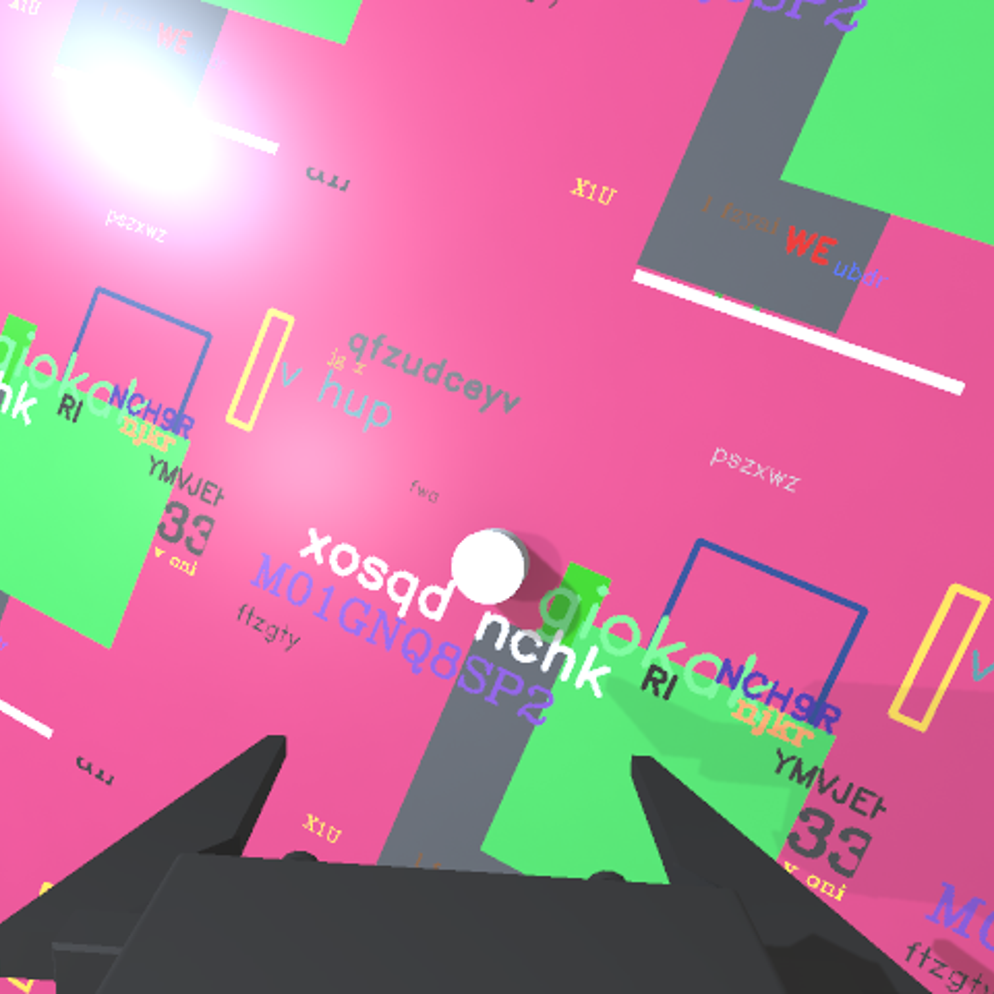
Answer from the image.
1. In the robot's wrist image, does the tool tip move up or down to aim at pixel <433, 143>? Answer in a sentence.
To be aimed dead at pixel <433, 143>, I should move in my camera view up.
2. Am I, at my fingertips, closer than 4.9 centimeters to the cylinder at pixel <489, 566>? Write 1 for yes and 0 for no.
0
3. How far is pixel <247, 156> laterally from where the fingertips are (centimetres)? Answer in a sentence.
Measured left/right from the fingertips, pixel <247, 156> sits 8.9 centimeters to the left.
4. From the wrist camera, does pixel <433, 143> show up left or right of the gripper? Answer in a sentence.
From the hand's current position, pixel <433, 143> is to the left.
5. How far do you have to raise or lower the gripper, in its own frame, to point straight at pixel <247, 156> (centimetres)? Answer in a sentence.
For the arm to point straight at pixel <247, 156>, its up/down shift in the gripper's own frame is 15.6 centimeters up.
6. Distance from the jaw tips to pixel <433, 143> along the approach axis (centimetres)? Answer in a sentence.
The forward offset of pixel <433, 143> from the gripper's fingertips along the tool axis is 15.9 centimeters.
